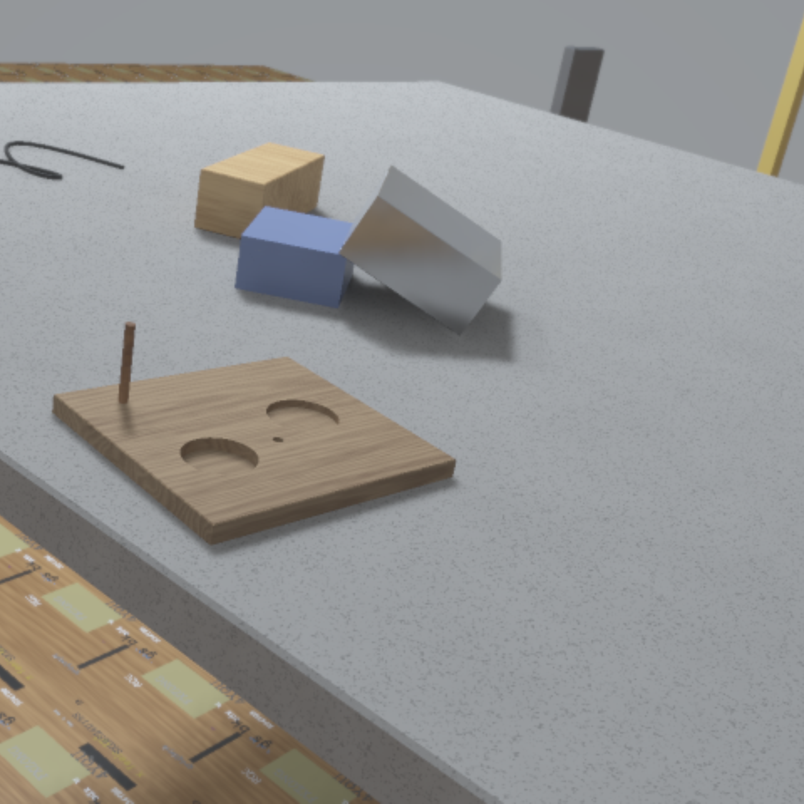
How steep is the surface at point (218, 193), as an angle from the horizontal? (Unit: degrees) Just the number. 90
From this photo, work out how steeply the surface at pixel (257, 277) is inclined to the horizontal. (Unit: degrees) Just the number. 90
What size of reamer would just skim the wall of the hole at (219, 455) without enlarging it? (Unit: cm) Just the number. 3.3
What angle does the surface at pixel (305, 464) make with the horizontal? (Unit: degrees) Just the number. 0
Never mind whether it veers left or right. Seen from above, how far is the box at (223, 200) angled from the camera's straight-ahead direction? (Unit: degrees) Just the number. 10
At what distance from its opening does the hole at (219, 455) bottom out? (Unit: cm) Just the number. 0.6
